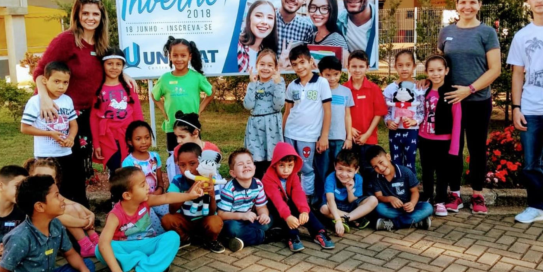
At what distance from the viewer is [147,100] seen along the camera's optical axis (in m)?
12.1

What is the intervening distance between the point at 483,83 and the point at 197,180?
2514 mm

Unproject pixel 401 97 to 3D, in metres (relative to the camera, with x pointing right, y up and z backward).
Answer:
(1.16, 0.34, -4.94)

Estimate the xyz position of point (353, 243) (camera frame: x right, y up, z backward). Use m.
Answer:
(0.65, -0.84, -4.38)

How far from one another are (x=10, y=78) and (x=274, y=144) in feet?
56.1

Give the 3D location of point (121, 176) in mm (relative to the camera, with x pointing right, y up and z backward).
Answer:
(-1008, -274, -3757)

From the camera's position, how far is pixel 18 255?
3.20m

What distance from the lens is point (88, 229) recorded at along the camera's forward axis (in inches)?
170

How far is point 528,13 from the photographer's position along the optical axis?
8315 mm

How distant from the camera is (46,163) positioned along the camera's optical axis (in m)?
4.08

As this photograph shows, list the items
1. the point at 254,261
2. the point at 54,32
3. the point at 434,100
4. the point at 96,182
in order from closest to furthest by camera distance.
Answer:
1. the point at 254,261
2. the point at 434,100
3. the point at 96,182
4. the point at 54,32

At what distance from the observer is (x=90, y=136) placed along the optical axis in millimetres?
4780

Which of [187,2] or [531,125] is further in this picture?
[187,2]

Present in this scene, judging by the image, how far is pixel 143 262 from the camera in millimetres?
3683

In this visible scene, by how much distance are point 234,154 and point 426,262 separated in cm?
164

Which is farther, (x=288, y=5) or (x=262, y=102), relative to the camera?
(x=288, y=5)

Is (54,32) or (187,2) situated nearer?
(187,2)

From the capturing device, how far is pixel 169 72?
5.07 meters

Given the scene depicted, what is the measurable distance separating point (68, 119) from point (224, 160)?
274 cm

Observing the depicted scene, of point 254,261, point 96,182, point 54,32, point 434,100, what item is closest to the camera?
point 254,261

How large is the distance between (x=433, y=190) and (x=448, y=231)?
66cm

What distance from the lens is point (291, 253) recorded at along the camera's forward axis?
419cm

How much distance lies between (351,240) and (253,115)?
141 cm
